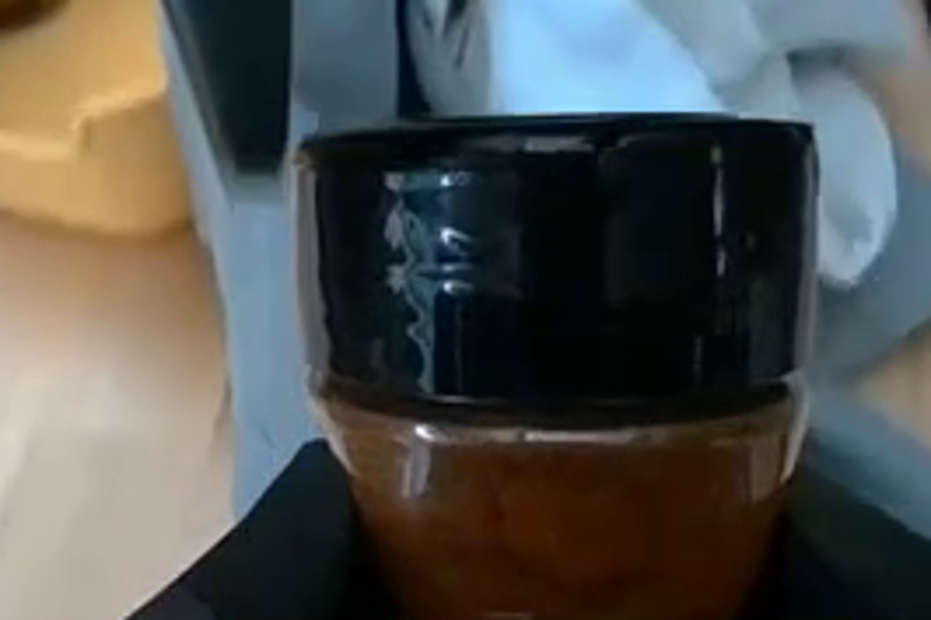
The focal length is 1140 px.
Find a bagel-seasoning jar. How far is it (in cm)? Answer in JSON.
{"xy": [554, 260], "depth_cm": 8.0}
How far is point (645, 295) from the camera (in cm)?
8.0
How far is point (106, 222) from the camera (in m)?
0.31
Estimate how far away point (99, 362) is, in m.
0.31
